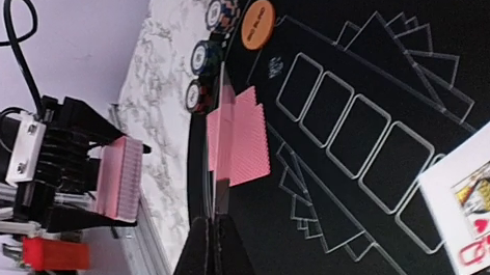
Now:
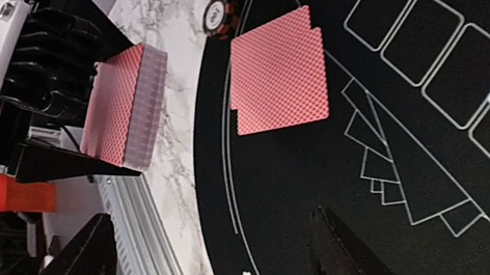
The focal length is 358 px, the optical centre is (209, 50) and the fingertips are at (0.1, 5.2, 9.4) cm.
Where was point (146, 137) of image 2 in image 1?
[132, 199]
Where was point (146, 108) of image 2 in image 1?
[130, 180]
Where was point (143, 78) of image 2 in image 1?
[127, 160]
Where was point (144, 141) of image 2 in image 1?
[130, 202]
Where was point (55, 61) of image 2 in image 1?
[63, 160]
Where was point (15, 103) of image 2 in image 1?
[42, 183]
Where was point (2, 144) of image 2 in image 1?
[37, 208]
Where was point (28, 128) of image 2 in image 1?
[55, 196]
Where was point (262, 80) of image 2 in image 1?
[226, 147]
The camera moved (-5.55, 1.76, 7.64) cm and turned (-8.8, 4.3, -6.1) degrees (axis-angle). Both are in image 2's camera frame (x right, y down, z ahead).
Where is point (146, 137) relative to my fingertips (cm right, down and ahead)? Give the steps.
Same point in image 1: (132, 199)
Lens distortion: too large to triangulate
Depth by eye ≈ 16.9 cm
Right of the camera = (x - centre x) * depth / focal length = (146 - 209) * 16.9 / 358 = -3.0 cm
Down from the camera = (y - centre y) * depth / focal length = (137 - 50) * 16.9 / 358 = 4.1 cm
Offset = (right, down, depth) - fingertips = (-3.0, 4.1, 16.9) - (0.1, 5.2, 9.4) = (-3.1, -1.1, 7.5) cm
Between the fingers? no
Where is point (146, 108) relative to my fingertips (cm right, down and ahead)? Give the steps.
Same point in image 1: (130, 180)
Lens distortion: too large to triangulate
Depth by eye ≈ 17.2 cm
Right of the camera = (x - centre x) * depth / focal length = (146 - 209) * 17.2 / 358 = -3.0 cm
Down from the camera = (y - centre y) * depth / focal length = (108 - 50) * 17.2 / 358 = 2.8 cm
Offset = (right, down, depth) - fingertips = (-3.0, 2.8, 17.2) - (0.1, 5.2, 9.4) = (-3.1, -2.4, 7.8) cm
Between the fingers? no
